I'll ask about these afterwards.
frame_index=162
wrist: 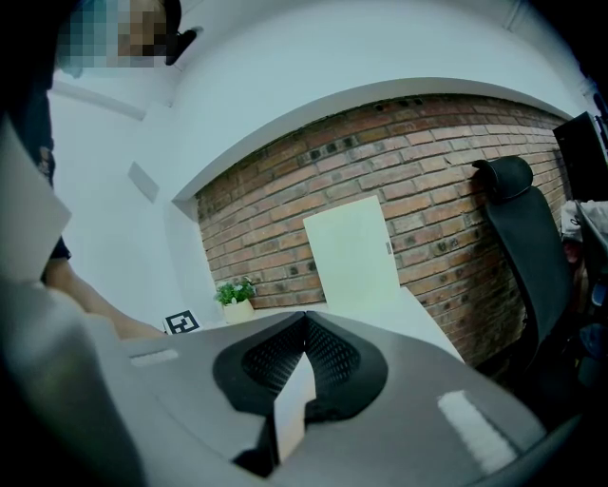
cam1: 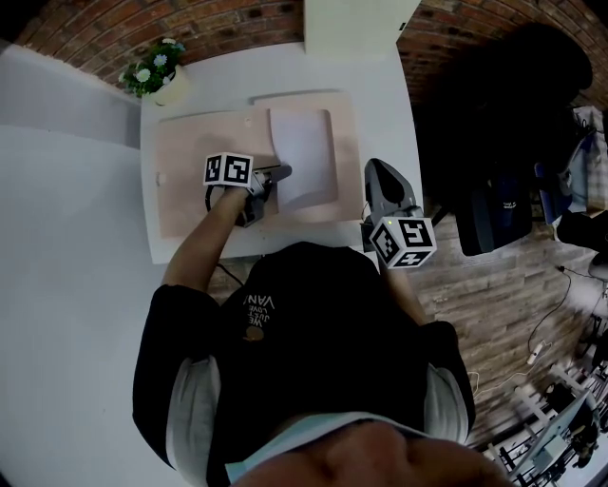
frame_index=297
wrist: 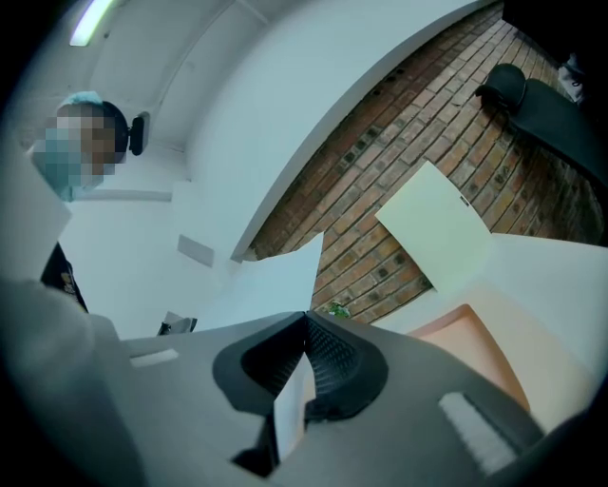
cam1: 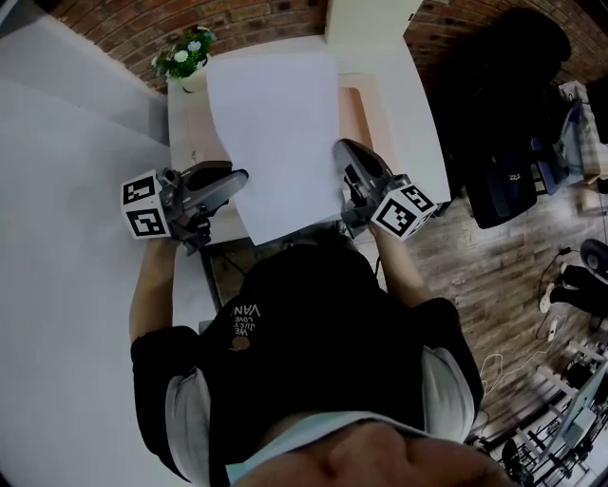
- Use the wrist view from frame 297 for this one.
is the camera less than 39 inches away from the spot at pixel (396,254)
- Yes
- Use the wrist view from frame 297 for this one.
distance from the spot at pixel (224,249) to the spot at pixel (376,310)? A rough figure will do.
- 32 inches
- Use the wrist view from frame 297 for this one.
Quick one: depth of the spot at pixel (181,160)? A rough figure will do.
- 43 inches
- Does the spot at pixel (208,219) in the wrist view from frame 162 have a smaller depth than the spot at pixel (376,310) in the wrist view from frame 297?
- No
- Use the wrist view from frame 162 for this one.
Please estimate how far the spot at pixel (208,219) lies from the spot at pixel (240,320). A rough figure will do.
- 21 inches
